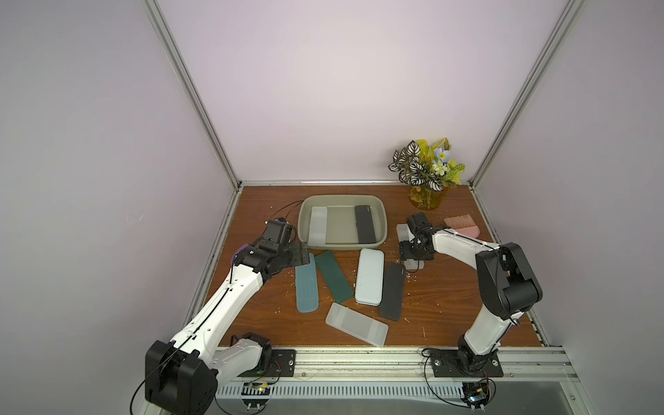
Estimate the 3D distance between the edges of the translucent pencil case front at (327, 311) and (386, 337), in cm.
20.2
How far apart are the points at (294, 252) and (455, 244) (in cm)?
43.1
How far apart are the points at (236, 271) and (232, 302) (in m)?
0.069
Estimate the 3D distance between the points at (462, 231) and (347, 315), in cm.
59.6
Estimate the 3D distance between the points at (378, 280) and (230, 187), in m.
0.847
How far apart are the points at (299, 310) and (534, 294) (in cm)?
65.4
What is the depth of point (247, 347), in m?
0.615
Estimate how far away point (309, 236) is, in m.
1.012
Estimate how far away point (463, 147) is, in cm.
108.6
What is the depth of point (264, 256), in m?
0.559
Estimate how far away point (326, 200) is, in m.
1.090
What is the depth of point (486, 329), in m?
0.574
